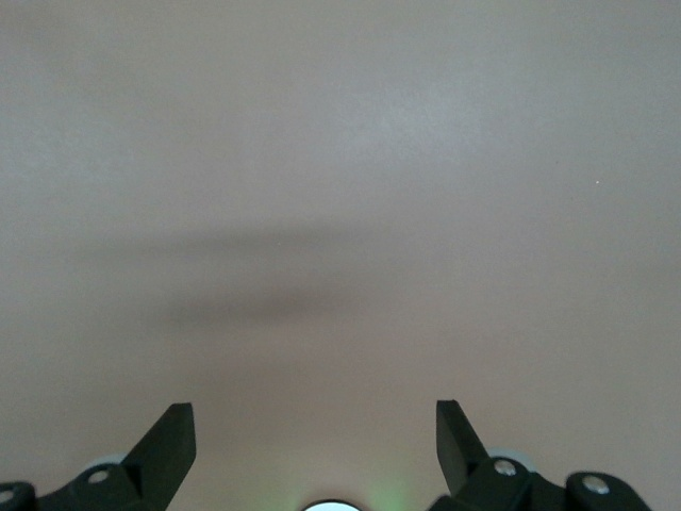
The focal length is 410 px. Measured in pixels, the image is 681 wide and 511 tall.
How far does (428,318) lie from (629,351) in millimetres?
320

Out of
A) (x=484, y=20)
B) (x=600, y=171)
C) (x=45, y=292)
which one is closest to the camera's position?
(x=484, y=20)

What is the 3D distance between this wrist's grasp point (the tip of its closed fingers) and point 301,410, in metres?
0.545

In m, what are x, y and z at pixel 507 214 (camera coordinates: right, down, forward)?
(0.237, -0.062, 0.594)

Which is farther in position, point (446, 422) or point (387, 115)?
point (387, 115)

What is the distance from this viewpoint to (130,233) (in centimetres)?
61.5

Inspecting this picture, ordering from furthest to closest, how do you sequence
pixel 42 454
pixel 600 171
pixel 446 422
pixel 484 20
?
pixel 42 454 → pixel 600 171 → pixel 484 20 → pixel 446 422

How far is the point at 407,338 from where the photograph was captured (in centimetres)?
63.9

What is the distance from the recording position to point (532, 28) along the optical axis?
539 millimetres

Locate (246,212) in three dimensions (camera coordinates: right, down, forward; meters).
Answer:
(-0.142, -0.066, 0.603)

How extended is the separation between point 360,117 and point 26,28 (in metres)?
0.468

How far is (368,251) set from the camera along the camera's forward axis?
0.611 meters

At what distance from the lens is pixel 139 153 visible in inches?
23.16

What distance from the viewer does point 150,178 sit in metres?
0.595

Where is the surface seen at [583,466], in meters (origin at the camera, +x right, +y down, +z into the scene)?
(0.402, 0.350, 0.681)

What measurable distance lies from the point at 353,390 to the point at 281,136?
1.329 feet

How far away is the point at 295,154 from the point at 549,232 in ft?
1.264

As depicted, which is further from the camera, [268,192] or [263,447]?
[263,447]

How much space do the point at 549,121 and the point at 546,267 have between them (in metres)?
0.208

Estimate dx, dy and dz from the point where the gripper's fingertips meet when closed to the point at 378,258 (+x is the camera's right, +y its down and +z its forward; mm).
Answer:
(63, -58, 449)

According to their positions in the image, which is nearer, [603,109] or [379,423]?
[603,109]

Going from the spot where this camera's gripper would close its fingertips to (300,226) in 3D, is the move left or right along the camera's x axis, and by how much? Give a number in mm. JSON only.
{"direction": "left", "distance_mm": 52}

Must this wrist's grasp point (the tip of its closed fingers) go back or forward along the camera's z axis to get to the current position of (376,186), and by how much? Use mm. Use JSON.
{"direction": "forward", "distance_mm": 427}

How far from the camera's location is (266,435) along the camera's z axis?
26.90 inches

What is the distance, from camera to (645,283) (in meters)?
0.610

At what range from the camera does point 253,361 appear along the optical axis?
0.654 m

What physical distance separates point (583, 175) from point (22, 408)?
3.138 ft
